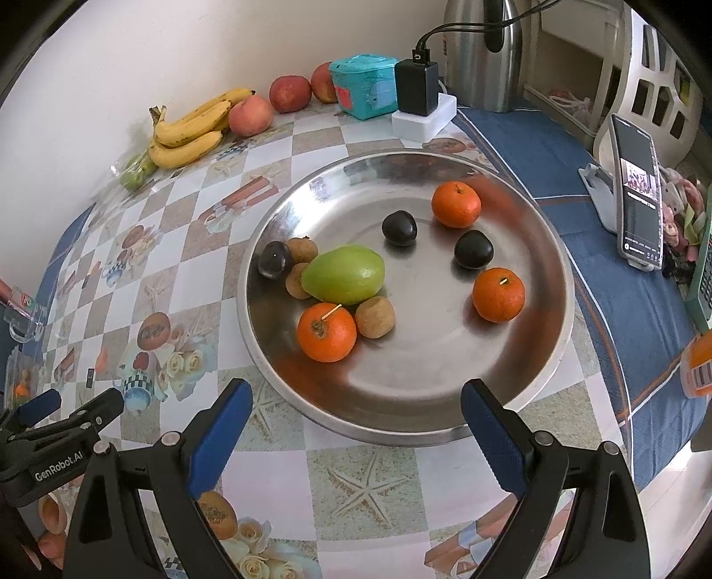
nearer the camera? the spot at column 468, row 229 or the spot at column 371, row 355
Comparing how far the spot at column 468, row 229 and the spot at column 371, row 355 are from the camera, the nearer is the spot at column 371, row 355.
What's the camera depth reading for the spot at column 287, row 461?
The depth at the spot at column 287, row 461 is 0.150 metres.
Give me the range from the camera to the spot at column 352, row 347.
From where the picture was taken, the spot at column 352, row 347 is about 0.166 metres away.
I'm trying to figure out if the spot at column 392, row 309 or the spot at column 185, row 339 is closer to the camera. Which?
Between the spot at column 392, row 309 and the spot at column 185, row 339, the one that comes first in depth is the spot at column 392, row 309.
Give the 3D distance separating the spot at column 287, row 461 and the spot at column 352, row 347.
In the real scene, the spot at column 287, row 461 and the spot at column 352, row 347 are separated by 0.086 metres, point to point.
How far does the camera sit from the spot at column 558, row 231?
The estimated depth of the spot at column 558, row 231 from the camera is 0.193 metres.
